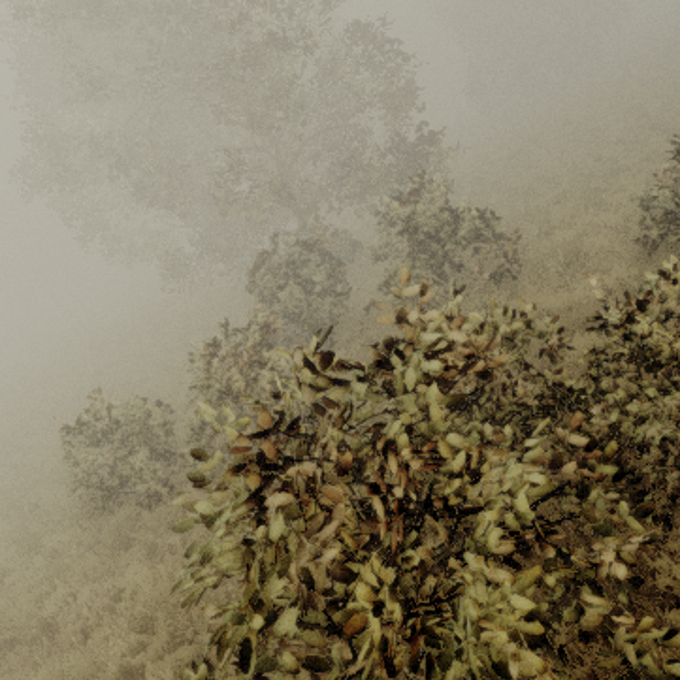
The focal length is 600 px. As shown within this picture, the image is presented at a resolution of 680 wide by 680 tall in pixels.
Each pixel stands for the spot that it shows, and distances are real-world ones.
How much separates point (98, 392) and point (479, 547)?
9.20 meters

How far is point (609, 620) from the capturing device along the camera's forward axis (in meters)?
5.16

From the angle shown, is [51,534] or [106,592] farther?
[51,534]

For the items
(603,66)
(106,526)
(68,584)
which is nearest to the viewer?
(68,584)

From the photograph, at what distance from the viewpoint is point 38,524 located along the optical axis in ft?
43.4

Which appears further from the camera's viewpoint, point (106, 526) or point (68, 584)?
point (106, 526)

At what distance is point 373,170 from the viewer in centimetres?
2066

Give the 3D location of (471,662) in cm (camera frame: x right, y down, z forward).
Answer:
(62, 147, 306)

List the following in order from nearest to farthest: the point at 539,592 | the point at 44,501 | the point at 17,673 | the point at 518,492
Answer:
the point at 518,492
the point at 539,592
the point at 17,673
the point at 44,501

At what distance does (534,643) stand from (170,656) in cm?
571

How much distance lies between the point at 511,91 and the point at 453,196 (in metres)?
26.8

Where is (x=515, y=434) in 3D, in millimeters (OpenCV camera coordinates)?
(1840, 928, 6507)

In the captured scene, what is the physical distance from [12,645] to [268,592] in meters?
9.13

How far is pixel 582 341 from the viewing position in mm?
8961

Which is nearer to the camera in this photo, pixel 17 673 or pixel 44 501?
pixel 17 673

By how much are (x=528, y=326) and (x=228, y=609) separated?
3.75m

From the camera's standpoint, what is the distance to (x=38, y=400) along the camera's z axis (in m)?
25.9

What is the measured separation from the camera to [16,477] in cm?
1789

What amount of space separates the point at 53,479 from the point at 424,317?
47.4 feet
